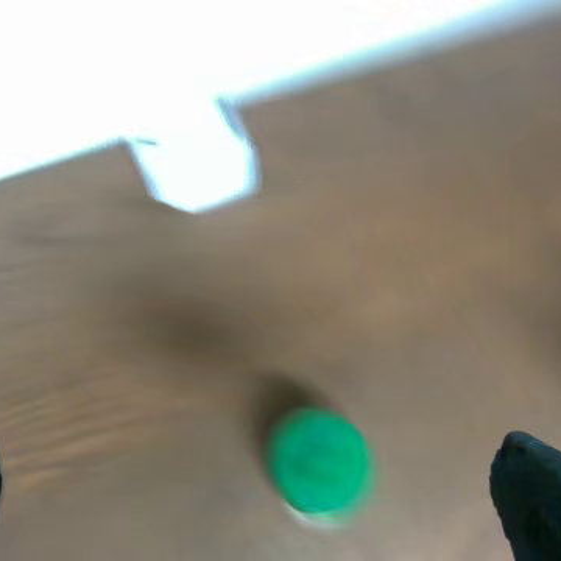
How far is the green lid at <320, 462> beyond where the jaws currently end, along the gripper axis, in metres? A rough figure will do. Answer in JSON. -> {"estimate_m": 0.21}
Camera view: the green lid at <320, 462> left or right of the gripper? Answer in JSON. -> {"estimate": "right"}
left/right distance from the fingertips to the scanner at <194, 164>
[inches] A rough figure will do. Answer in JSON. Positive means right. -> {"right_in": -2}
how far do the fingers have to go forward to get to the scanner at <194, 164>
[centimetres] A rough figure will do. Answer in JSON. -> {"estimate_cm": 43}
